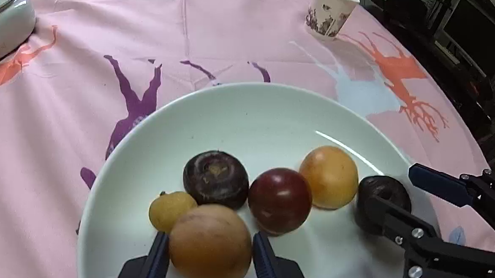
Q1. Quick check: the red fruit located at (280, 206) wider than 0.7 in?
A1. yes

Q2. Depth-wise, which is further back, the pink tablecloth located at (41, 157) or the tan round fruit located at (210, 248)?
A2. My answer is the pink tablecloth.

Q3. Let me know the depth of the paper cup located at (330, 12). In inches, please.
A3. 11.2 in, roughly.

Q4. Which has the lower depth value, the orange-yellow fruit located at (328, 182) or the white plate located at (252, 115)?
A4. Pretty sure it's the orange-yellow fruit.

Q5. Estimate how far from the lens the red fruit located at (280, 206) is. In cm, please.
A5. Looks like 14.2 cm.

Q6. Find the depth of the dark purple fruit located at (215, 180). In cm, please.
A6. The dark purple fruit located at (215, 180) sits about 15.7 cm away.

